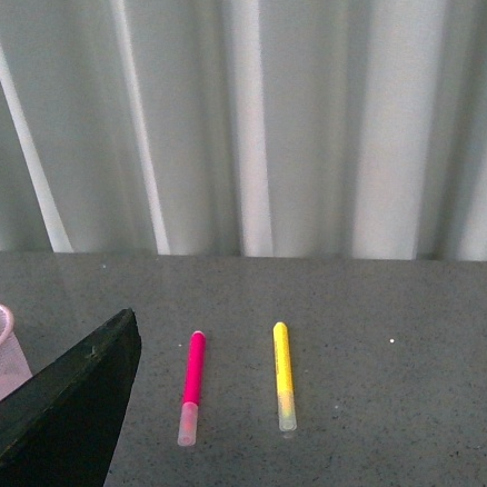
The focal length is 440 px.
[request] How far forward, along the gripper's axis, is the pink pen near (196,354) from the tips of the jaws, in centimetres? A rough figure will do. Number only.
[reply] 26
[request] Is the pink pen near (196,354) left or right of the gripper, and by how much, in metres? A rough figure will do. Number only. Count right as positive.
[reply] -0.10
